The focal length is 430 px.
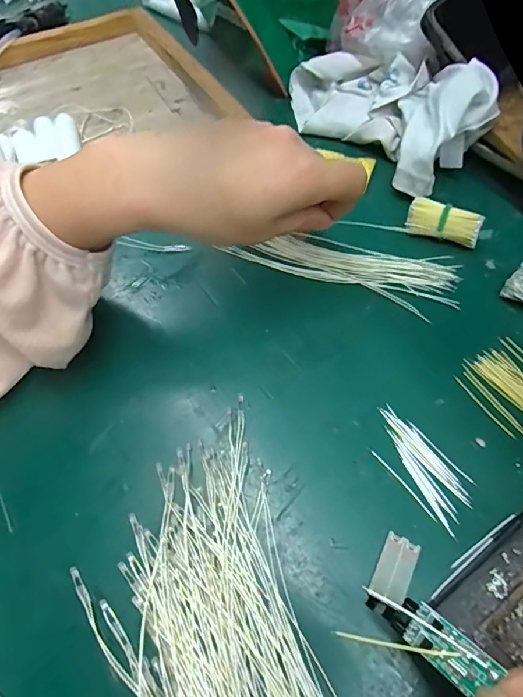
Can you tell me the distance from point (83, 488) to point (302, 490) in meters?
0.123

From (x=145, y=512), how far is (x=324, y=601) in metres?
0.101

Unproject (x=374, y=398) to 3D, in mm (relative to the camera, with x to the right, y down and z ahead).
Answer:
(69, 30, 261)

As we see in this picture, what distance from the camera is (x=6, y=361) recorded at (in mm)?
256

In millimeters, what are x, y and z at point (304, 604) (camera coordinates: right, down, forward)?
(21, 124, 207)

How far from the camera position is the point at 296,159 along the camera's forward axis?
223 millimetres

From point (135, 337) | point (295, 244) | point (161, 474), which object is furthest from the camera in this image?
point (295, 244)

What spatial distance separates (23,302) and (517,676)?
10.20 inches

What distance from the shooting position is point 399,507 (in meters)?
0.227

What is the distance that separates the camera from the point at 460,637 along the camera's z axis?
155 mm

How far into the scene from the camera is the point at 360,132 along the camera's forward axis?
1.217 ft

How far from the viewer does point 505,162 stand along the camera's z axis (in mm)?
350

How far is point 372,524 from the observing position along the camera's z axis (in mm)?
223

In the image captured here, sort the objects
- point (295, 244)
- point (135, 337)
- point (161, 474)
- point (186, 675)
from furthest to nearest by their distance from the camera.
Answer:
point (295, 244)
point (135, 337)
point (161, 474)
point (186, 675)

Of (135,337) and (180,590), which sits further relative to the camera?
(135,337)

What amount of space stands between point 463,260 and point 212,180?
0.200 metres

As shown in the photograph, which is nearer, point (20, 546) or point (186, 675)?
point (186, 675)

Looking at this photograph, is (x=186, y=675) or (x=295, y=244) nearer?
(x=186, y=675)

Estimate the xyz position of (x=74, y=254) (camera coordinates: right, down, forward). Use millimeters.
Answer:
(-101, -51, 230)

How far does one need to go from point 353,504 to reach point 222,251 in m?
0.197

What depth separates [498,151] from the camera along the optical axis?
34.0 centimetres

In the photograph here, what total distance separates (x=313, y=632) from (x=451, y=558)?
0.077 m

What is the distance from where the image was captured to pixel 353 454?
9.63 inches
